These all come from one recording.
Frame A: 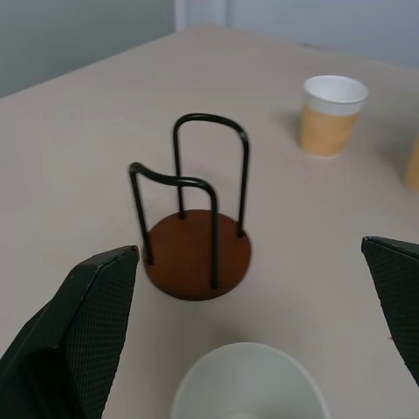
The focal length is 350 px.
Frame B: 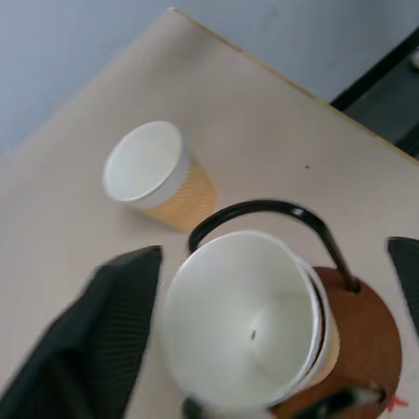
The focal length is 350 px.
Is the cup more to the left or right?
Left
